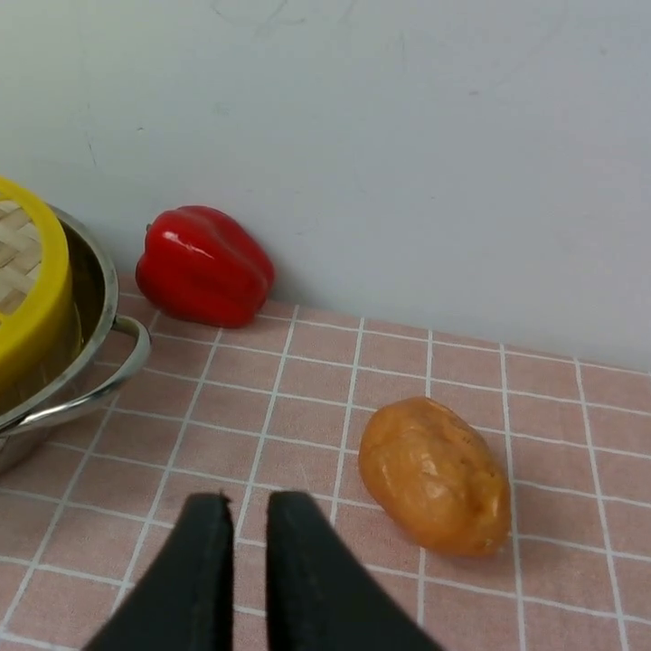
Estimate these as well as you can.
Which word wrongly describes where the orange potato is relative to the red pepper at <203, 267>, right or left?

left

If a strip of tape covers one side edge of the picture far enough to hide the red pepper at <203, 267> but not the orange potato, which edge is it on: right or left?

left

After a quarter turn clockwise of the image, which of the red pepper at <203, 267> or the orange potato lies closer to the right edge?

the red pepper

